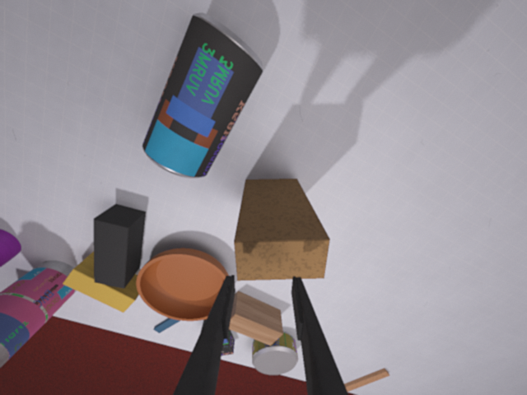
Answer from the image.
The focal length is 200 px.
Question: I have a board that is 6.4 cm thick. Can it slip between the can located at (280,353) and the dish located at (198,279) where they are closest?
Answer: yes

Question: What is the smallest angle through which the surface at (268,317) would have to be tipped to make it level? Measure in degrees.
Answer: 90

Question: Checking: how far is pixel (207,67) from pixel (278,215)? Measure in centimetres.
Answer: 12.5

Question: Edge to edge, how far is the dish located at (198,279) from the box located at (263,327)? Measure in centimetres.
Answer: 1.4

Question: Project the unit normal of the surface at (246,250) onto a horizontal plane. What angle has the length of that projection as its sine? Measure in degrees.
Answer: 0

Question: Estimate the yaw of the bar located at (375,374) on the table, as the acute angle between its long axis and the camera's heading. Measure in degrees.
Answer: 54

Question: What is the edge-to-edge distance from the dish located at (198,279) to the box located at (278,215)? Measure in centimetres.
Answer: 8.6

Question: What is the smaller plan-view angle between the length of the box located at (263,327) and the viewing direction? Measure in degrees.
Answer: 53

